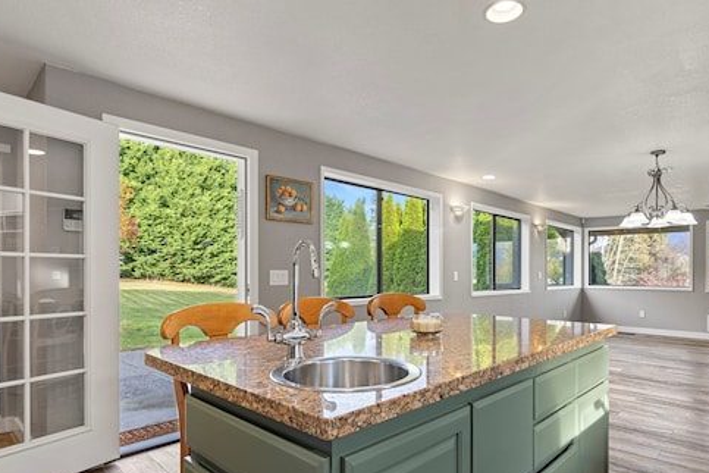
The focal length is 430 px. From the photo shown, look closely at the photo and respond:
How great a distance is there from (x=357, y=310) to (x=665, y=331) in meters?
6.75

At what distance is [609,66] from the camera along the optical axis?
233cm

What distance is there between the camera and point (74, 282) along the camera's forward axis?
99.6 inches

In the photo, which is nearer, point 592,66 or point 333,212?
point 592,66

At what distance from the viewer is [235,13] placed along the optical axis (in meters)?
2.01

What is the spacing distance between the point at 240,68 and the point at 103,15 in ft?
2.20

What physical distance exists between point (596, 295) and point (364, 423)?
915 cm

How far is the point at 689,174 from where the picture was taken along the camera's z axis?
185 inches

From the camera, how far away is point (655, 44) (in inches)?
83.0

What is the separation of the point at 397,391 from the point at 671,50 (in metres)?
2.33

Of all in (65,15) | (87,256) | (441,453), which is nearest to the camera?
(441,453)

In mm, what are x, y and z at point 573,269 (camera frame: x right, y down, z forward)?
(4601, 706, 8636)

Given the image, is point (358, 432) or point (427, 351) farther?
point (427, 351)

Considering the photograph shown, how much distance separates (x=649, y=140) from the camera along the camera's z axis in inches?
140

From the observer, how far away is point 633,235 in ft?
26.6

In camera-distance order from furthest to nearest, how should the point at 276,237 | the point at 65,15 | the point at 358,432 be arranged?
the point at 276,237
the point at 65,15
the point at 358,432

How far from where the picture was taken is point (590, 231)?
8.70 m

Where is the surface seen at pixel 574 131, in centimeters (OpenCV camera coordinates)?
(178, -84, 340)

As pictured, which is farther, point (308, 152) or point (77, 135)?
point (308, 152)

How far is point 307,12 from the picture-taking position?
1.97 meters

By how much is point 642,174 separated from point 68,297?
5505mm

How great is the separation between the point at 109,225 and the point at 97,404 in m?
1.05

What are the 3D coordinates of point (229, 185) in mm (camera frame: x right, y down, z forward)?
(-2175, -865, 7727)
